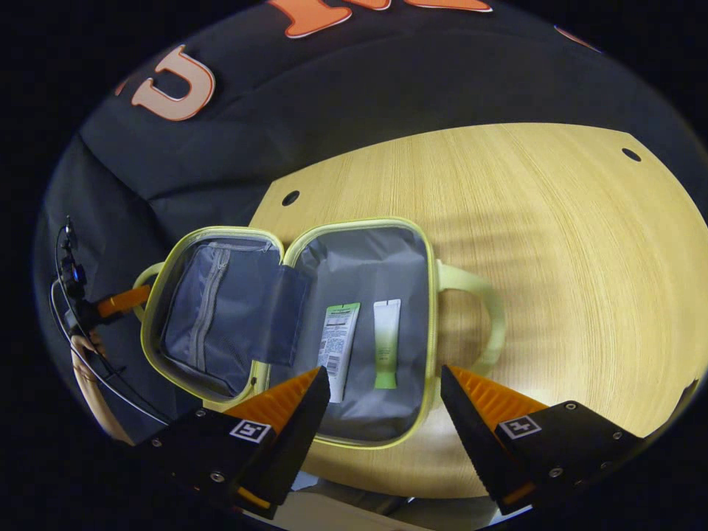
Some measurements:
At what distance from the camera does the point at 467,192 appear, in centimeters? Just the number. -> 33.9
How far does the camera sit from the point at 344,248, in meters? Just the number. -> 0.351
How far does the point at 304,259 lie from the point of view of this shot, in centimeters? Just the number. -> 35.8
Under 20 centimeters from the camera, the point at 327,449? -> no
